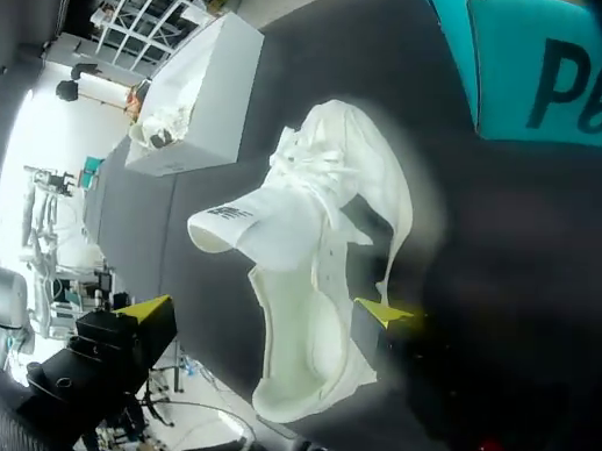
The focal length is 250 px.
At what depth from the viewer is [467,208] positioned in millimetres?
182

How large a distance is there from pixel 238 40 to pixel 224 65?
7.5 centimetres

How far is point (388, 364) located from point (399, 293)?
151 mm

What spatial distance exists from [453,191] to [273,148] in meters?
0.237

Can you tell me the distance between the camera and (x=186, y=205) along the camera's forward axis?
45.8cm

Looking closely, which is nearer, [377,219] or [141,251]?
[377,219]

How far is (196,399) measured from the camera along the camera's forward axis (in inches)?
63.38

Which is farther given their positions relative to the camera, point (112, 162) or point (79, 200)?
point (79, 200)

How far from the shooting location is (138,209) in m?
0.663

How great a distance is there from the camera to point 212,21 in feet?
7.448

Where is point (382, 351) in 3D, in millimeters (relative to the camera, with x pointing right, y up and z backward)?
(32, -46, -79)

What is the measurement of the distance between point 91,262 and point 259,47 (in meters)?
4.496

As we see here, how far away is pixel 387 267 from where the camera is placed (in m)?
0.201

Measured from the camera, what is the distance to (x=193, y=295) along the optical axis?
0.406 metres

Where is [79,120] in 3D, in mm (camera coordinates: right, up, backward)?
(-3818, 1841, -2679)

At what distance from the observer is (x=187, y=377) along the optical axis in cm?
170.7

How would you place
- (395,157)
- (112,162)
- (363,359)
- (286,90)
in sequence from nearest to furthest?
(363,359)
(395,157)
(286,90)
(112,162)

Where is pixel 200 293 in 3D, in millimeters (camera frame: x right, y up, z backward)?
(-173, -122, -394)

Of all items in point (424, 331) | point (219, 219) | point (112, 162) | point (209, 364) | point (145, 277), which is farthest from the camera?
point (112, 162)

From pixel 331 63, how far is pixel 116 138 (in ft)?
15.886

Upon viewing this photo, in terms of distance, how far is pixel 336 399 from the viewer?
0.520ft

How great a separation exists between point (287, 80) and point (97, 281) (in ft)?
13.330

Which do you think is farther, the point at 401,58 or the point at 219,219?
the point at 401,58
